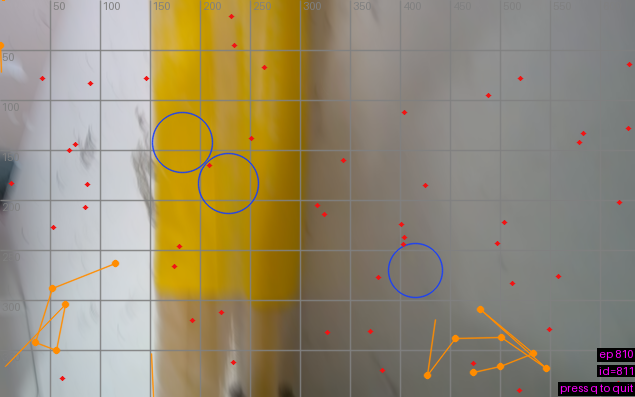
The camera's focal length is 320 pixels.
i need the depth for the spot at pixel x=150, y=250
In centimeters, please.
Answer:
16.5 centimetres
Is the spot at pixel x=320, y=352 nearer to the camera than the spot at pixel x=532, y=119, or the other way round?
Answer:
the spot at pixel x=532, y=119
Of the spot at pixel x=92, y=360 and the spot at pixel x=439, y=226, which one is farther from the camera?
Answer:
the spot at pixel x=92, y=360
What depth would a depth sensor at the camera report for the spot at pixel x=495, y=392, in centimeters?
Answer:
8.3 centimetres
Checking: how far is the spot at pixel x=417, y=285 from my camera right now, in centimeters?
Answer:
9.4 centimetres
